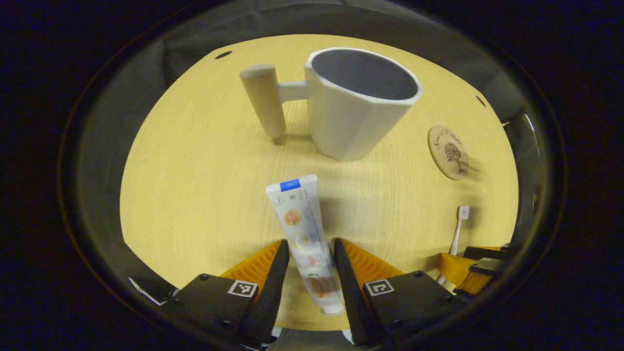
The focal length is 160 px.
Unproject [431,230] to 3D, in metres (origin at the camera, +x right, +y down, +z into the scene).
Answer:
(0.162, 0.081, 0.154)

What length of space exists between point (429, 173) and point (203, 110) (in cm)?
38.7

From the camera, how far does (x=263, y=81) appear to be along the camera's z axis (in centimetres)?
8.2

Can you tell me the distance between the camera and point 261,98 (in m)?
0.100

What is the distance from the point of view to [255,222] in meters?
0.165

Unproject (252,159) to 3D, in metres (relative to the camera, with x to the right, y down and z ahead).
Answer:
(-0.074, -0.028, 0.184)

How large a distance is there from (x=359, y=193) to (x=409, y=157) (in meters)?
0.093

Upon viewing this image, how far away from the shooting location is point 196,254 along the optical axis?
152mm

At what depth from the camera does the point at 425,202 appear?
16.3 cm

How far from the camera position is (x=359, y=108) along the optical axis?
82 mm

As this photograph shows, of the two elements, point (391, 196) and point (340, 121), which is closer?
point (340, 121)

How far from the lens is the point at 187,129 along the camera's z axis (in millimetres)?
201

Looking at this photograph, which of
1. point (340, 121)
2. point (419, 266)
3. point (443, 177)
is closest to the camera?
point (340, 121)

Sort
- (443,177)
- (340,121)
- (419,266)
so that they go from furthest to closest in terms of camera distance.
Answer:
(443,177) > (419,266) > (340,121)

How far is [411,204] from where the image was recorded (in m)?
0.164

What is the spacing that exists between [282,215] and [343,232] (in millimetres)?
81

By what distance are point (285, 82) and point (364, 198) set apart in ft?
0.504

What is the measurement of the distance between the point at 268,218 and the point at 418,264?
212mm

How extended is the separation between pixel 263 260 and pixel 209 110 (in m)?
0.273

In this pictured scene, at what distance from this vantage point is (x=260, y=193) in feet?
0.570

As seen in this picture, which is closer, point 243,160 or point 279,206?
point 279,206

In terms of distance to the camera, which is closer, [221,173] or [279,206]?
[279,206]

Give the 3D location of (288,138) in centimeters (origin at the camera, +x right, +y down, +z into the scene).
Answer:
(-2.9, -5.7, 18.9)
